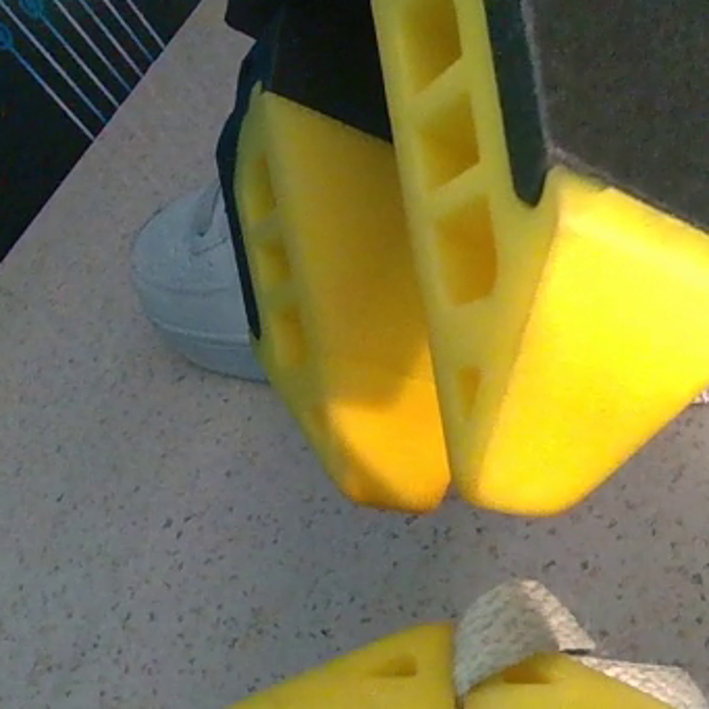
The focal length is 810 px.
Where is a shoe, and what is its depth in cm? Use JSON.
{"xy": [186, 271], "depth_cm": 31.0}
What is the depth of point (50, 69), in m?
0.553
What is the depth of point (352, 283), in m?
0.118
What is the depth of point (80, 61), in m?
0.574
